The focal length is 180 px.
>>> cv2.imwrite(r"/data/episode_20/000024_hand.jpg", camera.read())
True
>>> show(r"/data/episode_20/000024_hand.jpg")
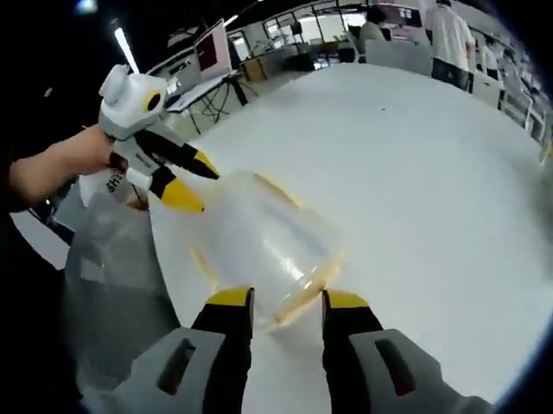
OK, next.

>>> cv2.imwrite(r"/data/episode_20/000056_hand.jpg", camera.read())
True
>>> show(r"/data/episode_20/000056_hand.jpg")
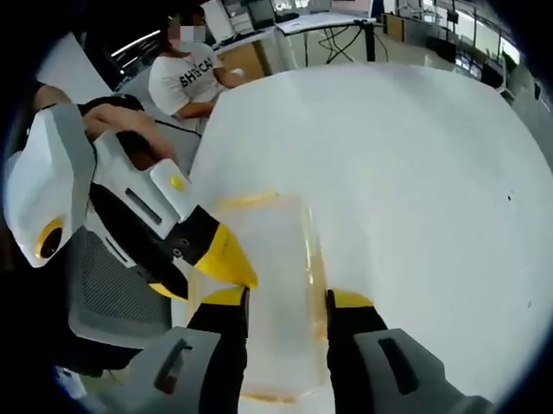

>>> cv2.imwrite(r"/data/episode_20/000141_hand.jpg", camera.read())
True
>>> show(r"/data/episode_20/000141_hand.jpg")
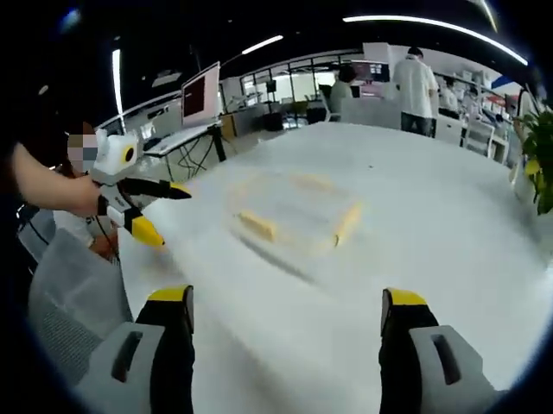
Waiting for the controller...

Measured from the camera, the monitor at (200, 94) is 59 cm away.
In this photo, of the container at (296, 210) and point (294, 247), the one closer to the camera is point (294, 247).
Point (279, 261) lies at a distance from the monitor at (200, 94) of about 73 cm.
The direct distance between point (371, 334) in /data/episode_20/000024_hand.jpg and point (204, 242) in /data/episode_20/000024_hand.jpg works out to 26 cm.
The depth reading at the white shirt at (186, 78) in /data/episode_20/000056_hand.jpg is 53 cm.
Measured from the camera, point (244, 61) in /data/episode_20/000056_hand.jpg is 130 cm away.
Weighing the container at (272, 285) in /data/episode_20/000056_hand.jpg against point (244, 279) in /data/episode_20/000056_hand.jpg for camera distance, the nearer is point (244, 279) in /data/episode_20/000056_hand.jpg.
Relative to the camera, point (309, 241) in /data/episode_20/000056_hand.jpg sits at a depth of 21 cm.
